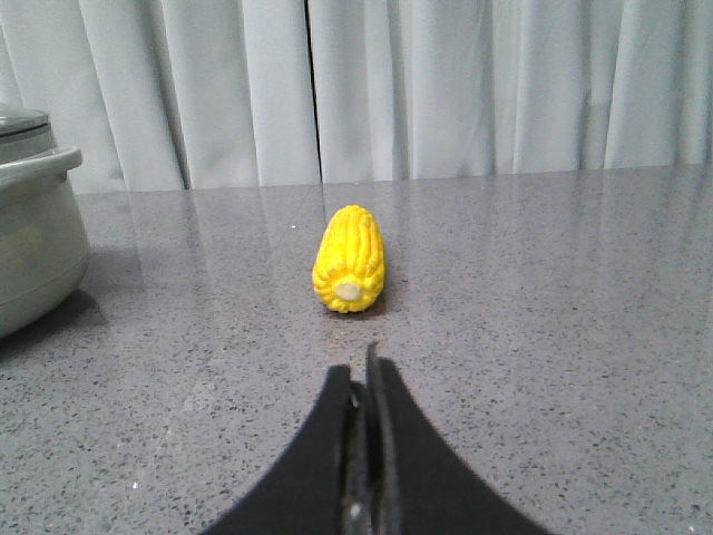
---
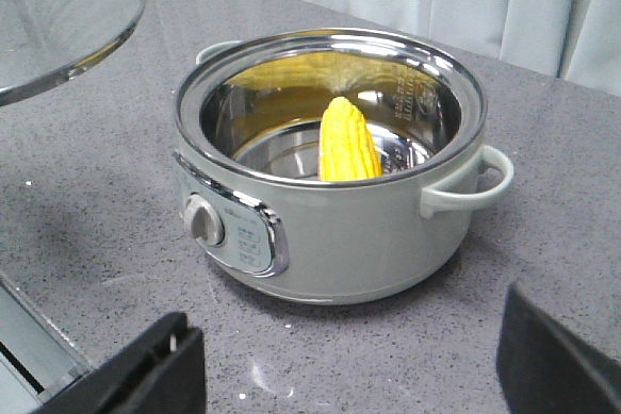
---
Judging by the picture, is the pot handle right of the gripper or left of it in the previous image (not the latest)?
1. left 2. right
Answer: 1
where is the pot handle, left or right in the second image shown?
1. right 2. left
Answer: 1
